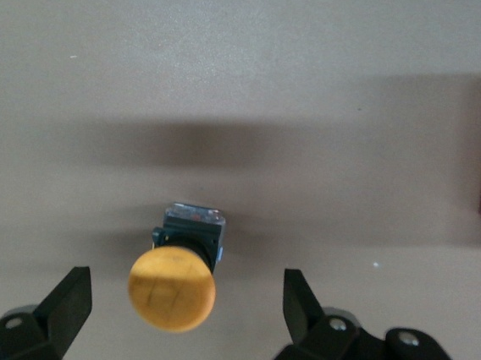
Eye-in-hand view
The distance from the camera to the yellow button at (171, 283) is 5.3 in.
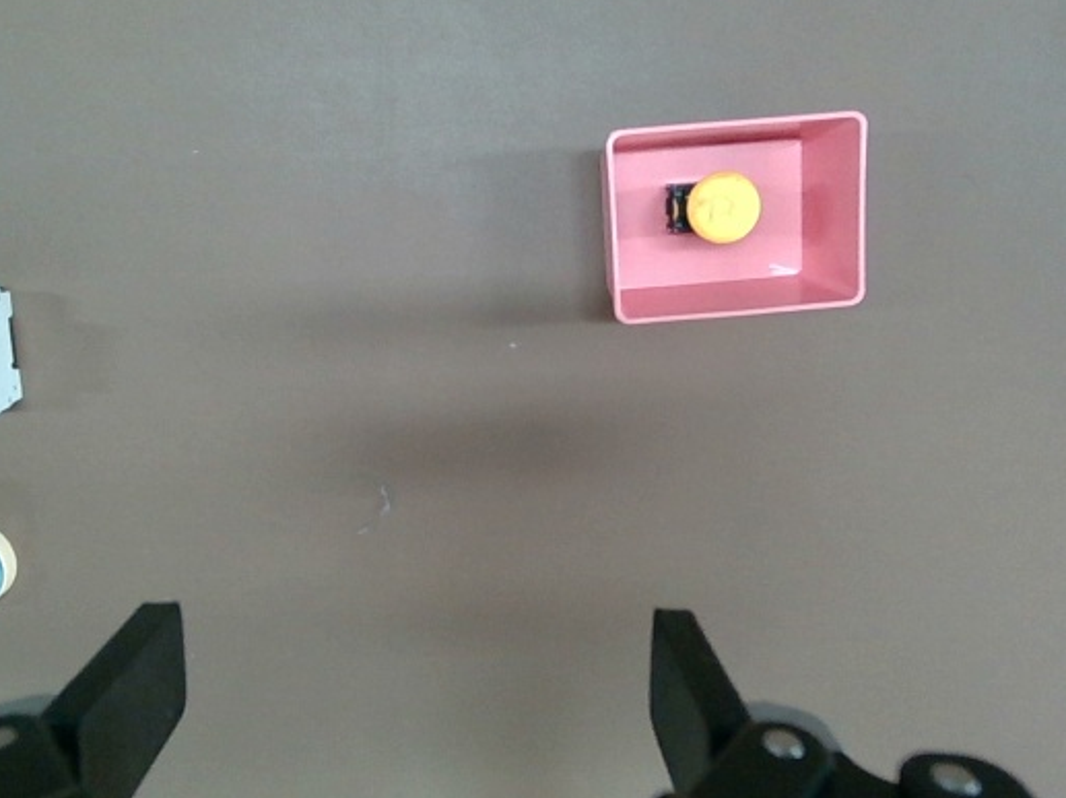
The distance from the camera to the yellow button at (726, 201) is 16.9 in.
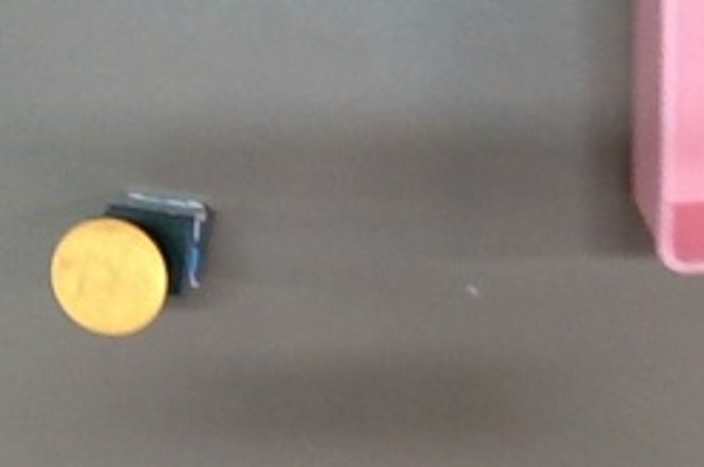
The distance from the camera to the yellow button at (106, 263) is 14.2 in.
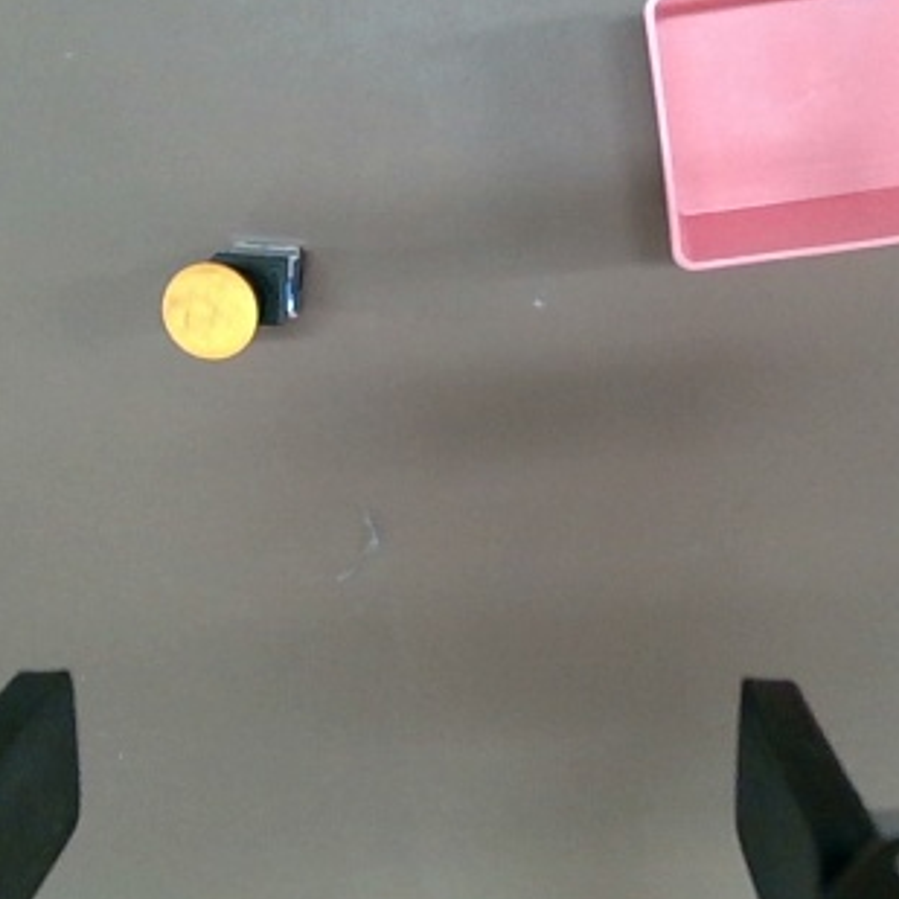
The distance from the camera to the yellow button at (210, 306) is 17.4 in.
